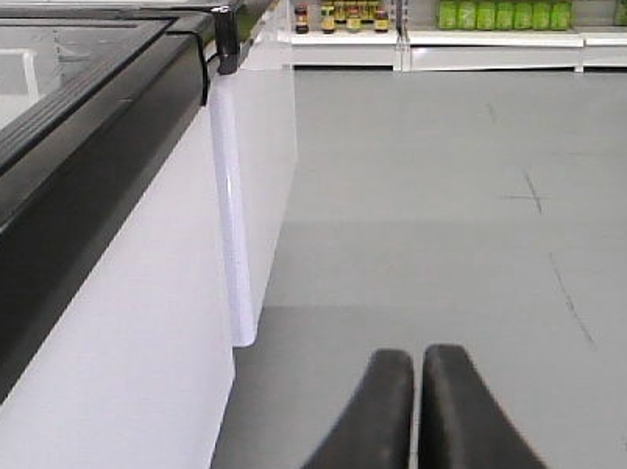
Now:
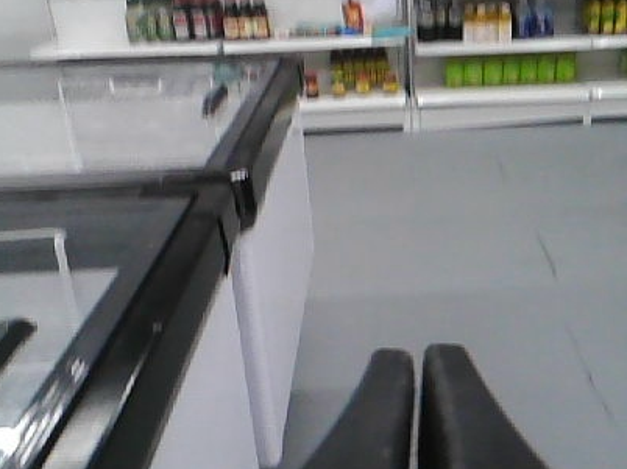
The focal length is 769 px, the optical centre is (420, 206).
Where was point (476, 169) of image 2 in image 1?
[465, 106]
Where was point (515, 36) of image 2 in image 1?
out of view
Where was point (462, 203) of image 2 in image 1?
[449, 136]
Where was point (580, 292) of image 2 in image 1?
[565, 221]
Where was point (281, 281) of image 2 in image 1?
[262, 155]
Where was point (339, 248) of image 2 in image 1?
[322, 170]
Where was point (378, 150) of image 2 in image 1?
[366, 84]
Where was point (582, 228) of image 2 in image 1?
[569, 164]
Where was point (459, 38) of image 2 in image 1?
out of view
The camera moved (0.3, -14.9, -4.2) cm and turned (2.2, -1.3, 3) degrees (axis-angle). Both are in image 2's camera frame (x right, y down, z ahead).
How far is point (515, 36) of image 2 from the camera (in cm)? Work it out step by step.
Same point in image 1: out of view, so can't triangulate
Depth ~ 391.7 cm
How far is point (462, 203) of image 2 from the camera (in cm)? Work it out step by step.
Same point in image 1: (449, 136)
Lens distortion: small
With the camera's turn undone = (449, 136) rotated by (-2.2, 1.3, -3) degrees = (463, 164)
Parallax in y = 164 - 203 = -39 px
Pixels from centre = 164 - 206 = -42 px
Depth = (focal length * move down - pixels from centre * move ahead) / parallax = (769 * (-14.9) - (-42) * (-4.2)) / (-39) = (-11458.1 - 176.4) / (-39) = -11634.5 / (-39) = 298.3 cm
